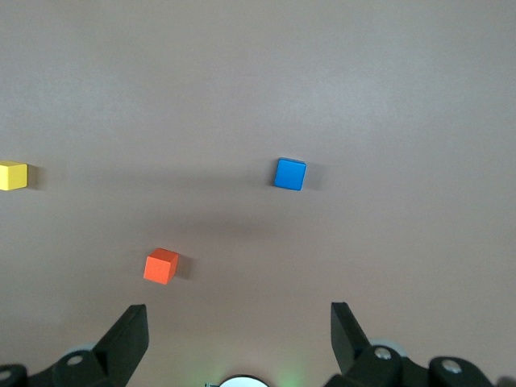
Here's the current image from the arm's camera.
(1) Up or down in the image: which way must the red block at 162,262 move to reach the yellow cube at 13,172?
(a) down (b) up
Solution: b
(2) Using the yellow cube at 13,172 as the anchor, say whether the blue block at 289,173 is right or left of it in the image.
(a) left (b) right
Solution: b
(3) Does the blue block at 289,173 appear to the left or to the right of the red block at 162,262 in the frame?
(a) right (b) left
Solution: a
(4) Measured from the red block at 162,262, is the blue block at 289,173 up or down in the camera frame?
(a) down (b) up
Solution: b
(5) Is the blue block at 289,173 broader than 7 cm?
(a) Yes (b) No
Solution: b
